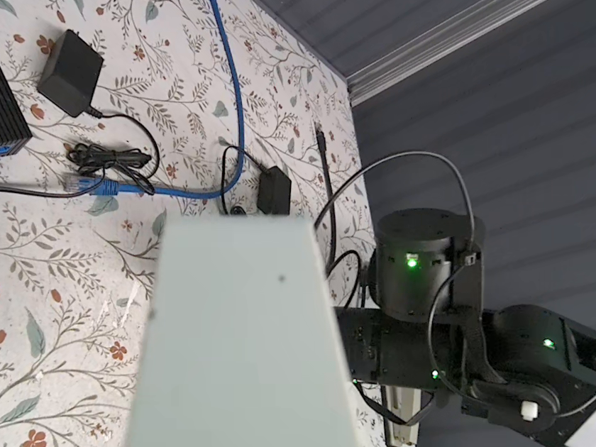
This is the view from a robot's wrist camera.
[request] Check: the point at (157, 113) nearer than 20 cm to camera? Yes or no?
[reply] No
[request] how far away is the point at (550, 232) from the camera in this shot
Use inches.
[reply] 31.3 in
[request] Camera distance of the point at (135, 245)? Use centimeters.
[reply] 39.6 cm
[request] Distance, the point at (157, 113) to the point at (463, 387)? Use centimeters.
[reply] 35.2 cm
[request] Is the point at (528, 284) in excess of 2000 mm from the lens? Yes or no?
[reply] No
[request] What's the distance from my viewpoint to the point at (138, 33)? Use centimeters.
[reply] 48.5 cm
